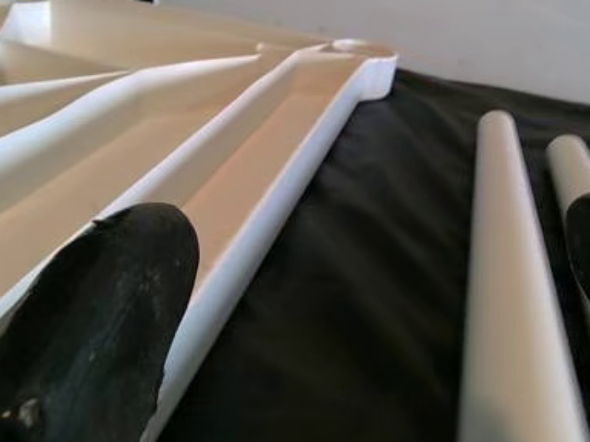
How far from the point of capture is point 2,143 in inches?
9.93

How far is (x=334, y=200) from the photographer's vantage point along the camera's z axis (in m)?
0.329

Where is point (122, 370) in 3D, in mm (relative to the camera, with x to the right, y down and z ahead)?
(-20, 17, 76)

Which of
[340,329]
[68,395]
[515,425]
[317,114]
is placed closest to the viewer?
[68,395]

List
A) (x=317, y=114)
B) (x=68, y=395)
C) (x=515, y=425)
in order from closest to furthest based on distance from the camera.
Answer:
(x=68, y=395) → (x=515, y=425) → (x=317, y=114)

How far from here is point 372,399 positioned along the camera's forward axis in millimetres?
206

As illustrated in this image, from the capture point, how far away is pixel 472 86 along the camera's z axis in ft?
1.813

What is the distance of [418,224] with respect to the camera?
31.3 cm

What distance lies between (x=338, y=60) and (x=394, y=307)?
265mm

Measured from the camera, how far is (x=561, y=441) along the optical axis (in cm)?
15.9

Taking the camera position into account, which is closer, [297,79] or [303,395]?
[303,395]

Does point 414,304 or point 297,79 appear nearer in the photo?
point 414,304

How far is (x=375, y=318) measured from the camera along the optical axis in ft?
0.803

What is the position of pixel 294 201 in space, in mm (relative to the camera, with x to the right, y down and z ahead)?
(0, -10, 309)

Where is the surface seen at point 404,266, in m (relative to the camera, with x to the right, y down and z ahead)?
(0.050, 0.020, 0.278)

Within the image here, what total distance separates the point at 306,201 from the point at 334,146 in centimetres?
8.0

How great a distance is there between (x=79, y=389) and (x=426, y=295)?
209mm

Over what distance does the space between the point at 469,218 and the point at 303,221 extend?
88mm

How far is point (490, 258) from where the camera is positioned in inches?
9.36

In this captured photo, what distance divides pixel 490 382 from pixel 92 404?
0.141 m

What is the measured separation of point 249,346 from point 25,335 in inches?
6.36

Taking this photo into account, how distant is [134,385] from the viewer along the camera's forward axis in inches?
3.16
